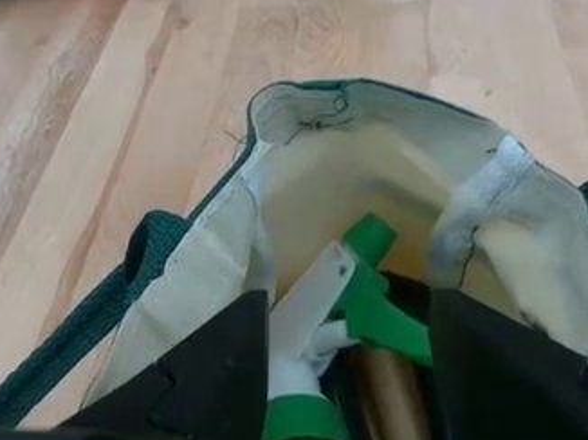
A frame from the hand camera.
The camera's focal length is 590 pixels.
The left/right displacement of the green spray bottle at (316, 424) relative to the tool tip is 3 mm to the left.
The forward offset of the green spray bottle at (316, 424) from the gripper's fingertips along the tool axis is 39 mm.
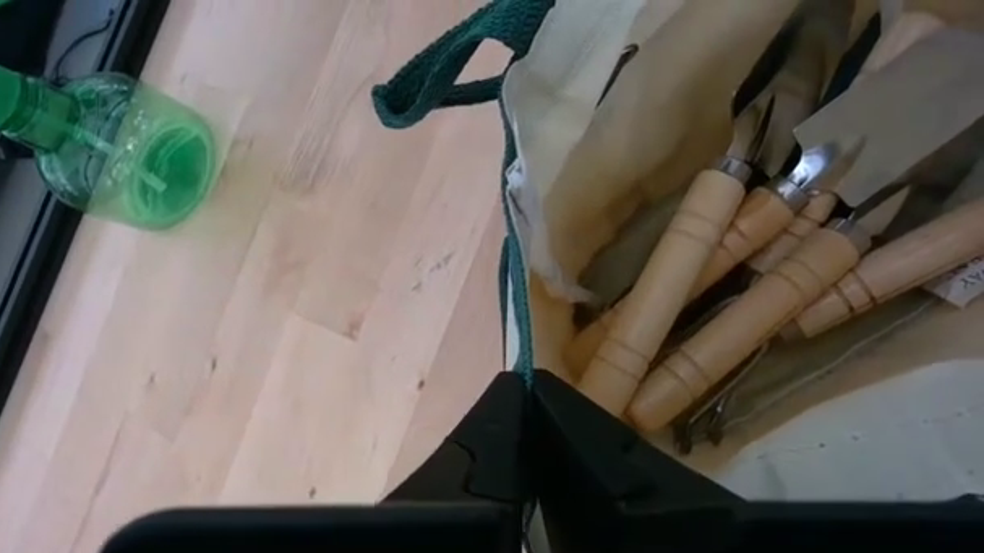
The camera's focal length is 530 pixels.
The left/right displacement of the wooden-handled tools at (761, 318) relative to the tool tip is 84 mm to the right.
The forward offset of the wooden-handled tools at (761, 318) from the gripper's fingertips along the tool axis is 61 mm.
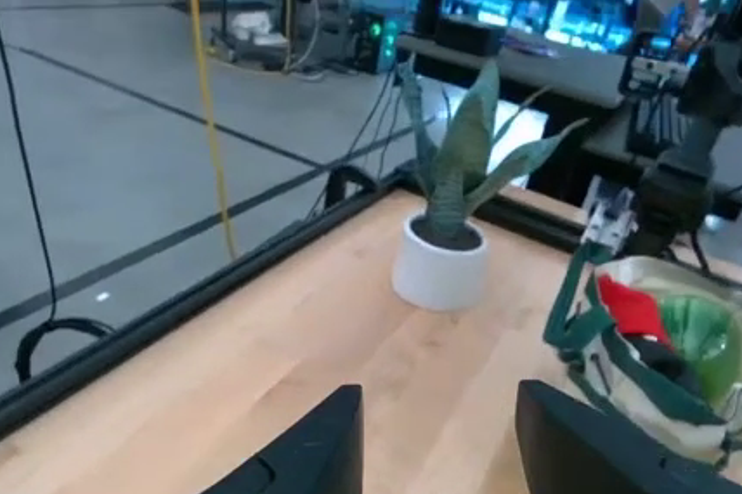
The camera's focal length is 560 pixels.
The left/right displacement of the green spray bottle at (701, 340) relative to the tool tip is 241 mm to the right.
The forward offset of the green spray bottle at (701, 340) from the gripper's fingertips along the tool axis is 312 mm.
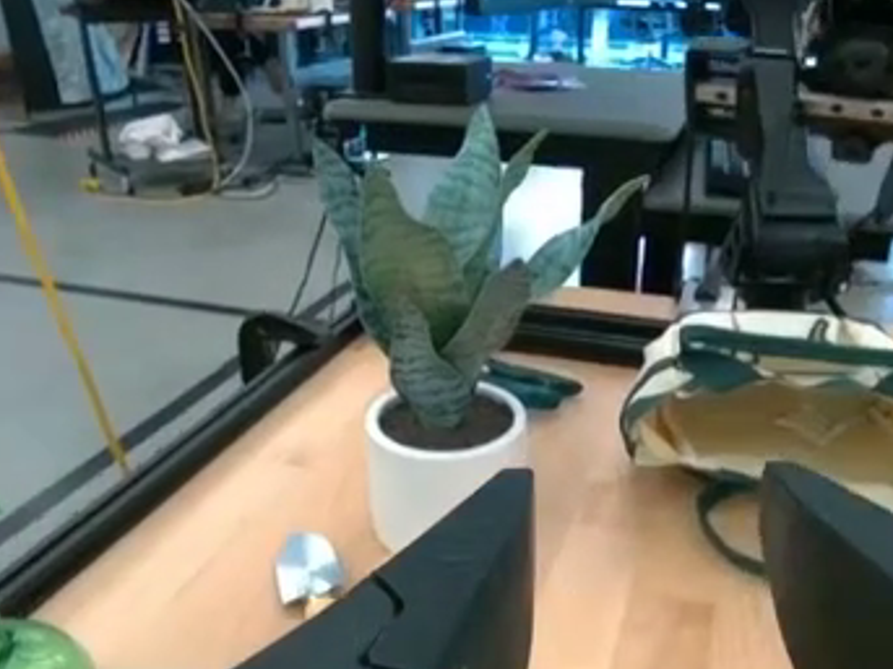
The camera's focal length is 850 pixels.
The left/right displacement of the slumped bag at (797, 402) relative to the tool tip is 135 mm to the right.
The forward offset of the slumped bag at (797, 402) from the gripper's fingertips along the tool axis is 390 mm.
